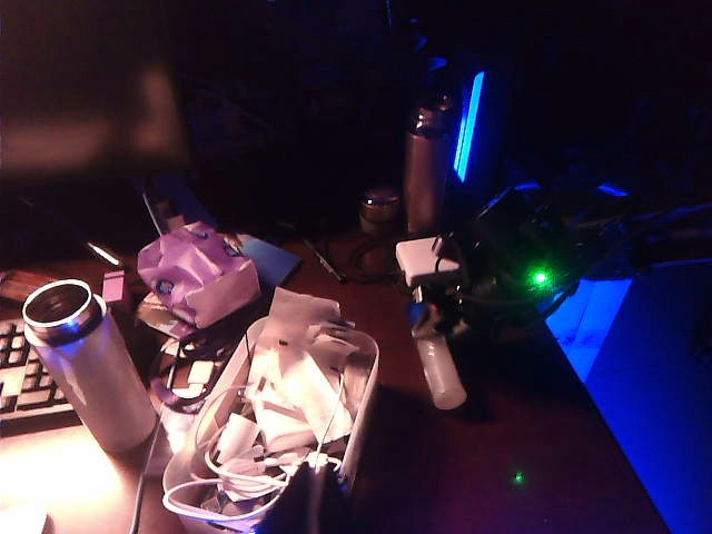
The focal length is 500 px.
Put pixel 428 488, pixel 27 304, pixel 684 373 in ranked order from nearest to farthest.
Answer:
1. pixel 27 304
2. pixel 428 488
3. pixel 684 373

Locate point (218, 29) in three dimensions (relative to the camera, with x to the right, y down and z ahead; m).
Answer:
(-0.293, -0.476, 1.012)

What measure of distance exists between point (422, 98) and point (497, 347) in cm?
36.0

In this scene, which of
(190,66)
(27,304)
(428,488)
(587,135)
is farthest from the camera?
(587,135)

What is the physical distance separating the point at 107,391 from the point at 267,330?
16.3 cm

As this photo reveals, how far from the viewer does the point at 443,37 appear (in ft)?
3.513

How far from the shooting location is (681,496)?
123.5cm

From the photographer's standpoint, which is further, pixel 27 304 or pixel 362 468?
pixel 362 468

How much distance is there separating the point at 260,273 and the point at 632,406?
119.5cm

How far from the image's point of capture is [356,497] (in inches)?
20.03

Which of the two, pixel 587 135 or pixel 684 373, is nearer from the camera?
pixel 684 373

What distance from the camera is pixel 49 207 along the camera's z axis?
2.747 ft

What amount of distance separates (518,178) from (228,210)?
161.5 centimetres

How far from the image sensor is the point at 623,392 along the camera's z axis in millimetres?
1461

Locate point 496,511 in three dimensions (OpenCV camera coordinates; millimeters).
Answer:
(129, 239, 500)

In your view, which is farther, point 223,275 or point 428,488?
point 223,275

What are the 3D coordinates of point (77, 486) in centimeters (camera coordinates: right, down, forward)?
(-29.5, 22.4, 51.9)

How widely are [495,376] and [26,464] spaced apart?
1.746 feet

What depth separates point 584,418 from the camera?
0.578 meters

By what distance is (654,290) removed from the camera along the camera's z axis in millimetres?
1773

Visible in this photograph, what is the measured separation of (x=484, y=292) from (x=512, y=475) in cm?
19.2

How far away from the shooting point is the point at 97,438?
534 millimetres

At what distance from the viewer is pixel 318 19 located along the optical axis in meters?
1.035
